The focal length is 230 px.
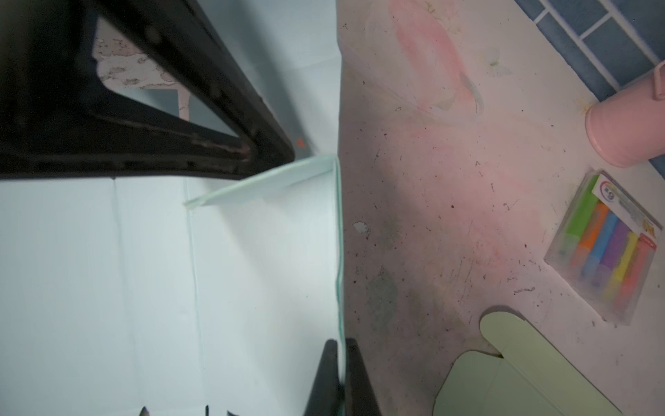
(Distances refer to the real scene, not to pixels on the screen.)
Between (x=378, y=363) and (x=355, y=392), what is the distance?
0.518 ft

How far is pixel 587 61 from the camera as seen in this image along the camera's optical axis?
358mm

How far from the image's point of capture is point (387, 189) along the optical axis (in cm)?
24.3

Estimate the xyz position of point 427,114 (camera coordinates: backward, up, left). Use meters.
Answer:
(-0.274, 0.112, -0.105)

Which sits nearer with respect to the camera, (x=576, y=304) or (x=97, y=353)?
(x=97, y=353)

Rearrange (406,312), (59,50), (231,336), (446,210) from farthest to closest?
(446,210) → (406,312) → (231,336) → (59,50)

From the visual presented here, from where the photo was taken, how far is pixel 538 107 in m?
0.315

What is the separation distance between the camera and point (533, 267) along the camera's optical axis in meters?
0.260

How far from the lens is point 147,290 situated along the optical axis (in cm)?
14.0

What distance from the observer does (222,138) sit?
0.082 meters

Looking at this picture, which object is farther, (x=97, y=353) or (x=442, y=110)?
(x=442, y=110)

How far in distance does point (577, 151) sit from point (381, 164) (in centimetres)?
28.3

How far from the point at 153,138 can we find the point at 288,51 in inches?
2.46

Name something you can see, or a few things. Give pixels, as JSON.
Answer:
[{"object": "paper box", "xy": [259, 274]}]

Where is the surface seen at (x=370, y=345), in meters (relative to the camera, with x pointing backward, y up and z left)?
(-0.207, -0.105, -0.028)

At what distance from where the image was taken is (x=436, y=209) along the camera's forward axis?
0.820ft

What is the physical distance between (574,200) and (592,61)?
9.01 inches

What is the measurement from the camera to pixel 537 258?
0.864 ft
